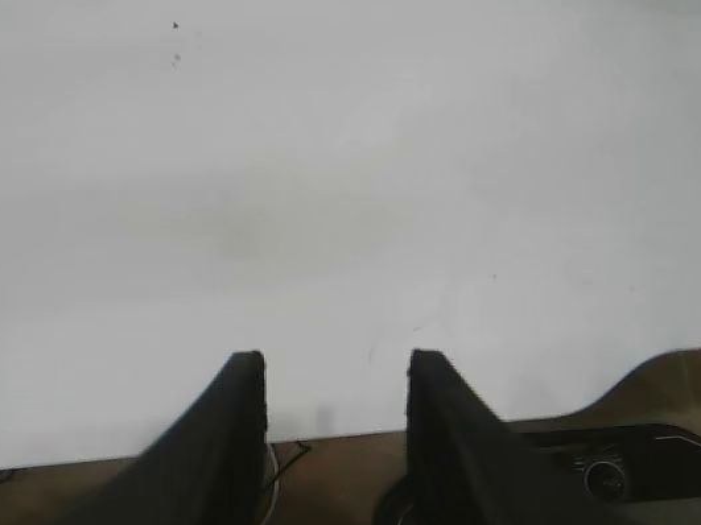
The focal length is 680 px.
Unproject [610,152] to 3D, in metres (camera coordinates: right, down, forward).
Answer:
(0.132, -0.056, 0.349)

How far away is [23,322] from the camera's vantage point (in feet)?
1.079

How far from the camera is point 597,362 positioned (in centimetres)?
32.3

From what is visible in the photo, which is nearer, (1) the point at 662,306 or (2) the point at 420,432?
(2) the point at 420,432

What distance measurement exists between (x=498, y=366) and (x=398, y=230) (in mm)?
81

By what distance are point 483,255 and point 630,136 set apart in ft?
0.326

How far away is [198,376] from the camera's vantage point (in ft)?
1.054

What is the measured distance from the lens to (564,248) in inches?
13.23

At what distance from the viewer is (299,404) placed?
12.61 inches

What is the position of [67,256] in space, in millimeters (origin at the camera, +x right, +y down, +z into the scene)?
(-140, -3, 337)

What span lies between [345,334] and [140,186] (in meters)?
0.129

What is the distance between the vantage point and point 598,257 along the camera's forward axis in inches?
13.18

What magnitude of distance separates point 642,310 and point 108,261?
0.259m

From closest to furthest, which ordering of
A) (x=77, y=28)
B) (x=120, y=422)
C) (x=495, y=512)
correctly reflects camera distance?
(x=495, y=512) → (x=120, y=422) → (x=77, y=28)

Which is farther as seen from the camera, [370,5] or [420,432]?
[370,5]

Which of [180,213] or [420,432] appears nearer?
[420,432]

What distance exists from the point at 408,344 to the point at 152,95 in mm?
187

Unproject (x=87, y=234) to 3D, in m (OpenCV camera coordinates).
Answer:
(-0.131, -0.014, 0.340)

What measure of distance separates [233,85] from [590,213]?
0.640 feet

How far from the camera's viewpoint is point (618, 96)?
35.6 cm

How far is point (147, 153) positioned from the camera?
35.1cm

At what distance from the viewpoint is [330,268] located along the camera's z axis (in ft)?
1.097

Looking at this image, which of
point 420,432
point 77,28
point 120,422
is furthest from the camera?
point 77,28
